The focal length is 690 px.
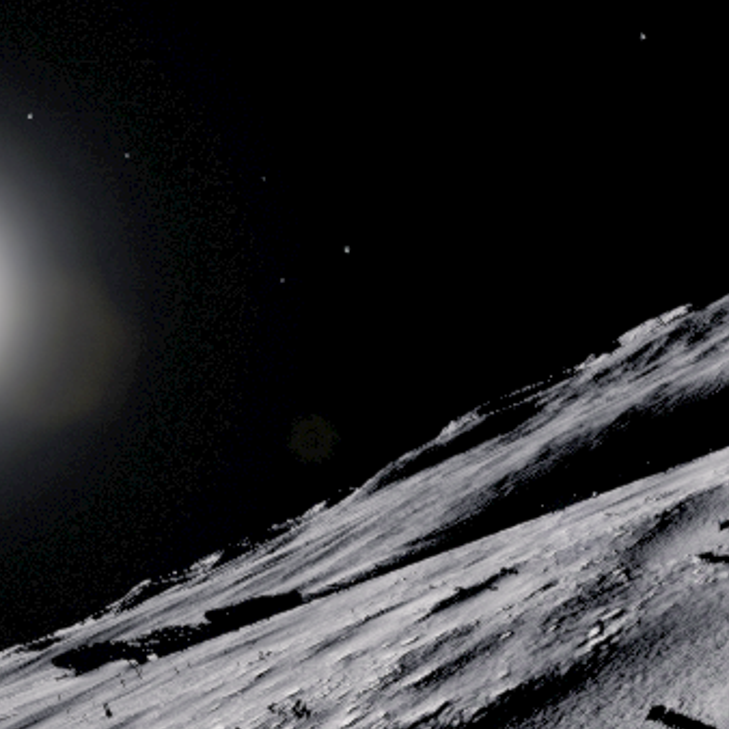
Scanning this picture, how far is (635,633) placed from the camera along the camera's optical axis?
1.92 m

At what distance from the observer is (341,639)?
4.03m

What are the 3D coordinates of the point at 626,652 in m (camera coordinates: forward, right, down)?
(1.80, 0.75, 0.83)

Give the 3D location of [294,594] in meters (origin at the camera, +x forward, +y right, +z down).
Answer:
(12.80, -1.30, 4.49)

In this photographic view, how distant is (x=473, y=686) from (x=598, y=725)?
73 centimetres

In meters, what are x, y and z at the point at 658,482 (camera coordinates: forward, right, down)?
(5.80, 2.62, 1.07)

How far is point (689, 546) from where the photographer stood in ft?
8.33

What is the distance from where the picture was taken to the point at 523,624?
8.42 ft

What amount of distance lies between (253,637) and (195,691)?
2727 millimetres

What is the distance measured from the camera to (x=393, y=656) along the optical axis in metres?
3.03

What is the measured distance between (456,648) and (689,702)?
4.68 ft

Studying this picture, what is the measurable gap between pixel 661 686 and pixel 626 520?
224 cm

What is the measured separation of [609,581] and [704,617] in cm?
82

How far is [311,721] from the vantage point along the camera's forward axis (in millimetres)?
2620

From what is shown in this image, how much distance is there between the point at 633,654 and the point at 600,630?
0.31 meters

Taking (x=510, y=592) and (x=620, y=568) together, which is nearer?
(x=620, y=568)

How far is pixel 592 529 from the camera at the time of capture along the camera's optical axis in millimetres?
3983

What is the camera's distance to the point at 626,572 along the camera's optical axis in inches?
102

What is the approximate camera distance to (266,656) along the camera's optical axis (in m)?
5.04
